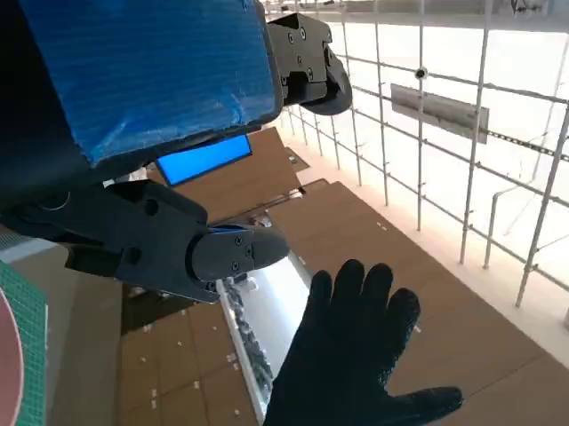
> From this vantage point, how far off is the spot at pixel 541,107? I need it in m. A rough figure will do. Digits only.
2.4
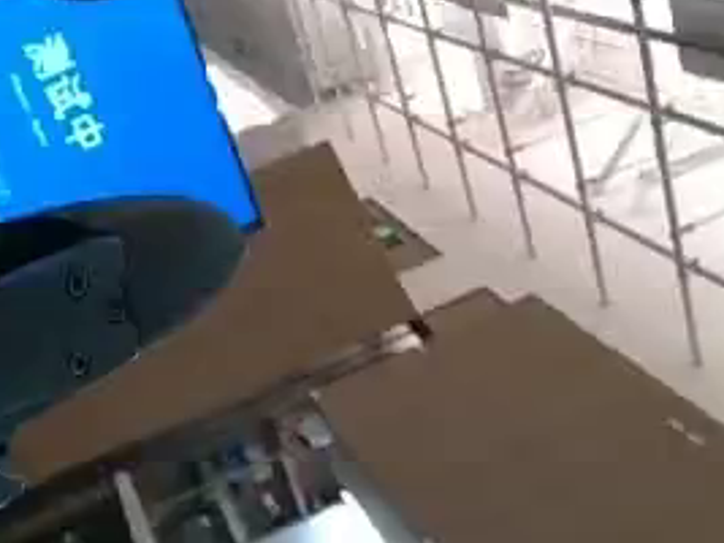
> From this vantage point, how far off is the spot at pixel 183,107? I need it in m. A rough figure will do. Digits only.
1.3
